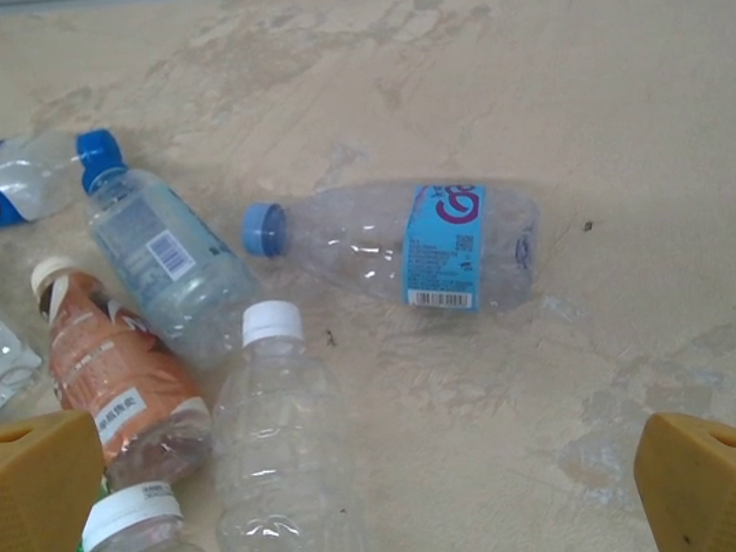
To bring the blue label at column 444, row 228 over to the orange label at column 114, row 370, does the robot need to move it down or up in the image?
Down
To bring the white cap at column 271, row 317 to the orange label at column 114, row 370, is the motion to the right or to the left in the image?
Left
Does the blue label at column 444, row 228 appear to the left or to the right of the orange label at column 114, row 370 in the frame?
Right
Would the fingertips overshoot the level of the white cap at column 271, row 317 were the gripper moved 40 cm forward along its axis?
Yes
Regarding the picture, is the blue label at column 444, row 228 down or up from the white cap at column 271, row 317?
Up
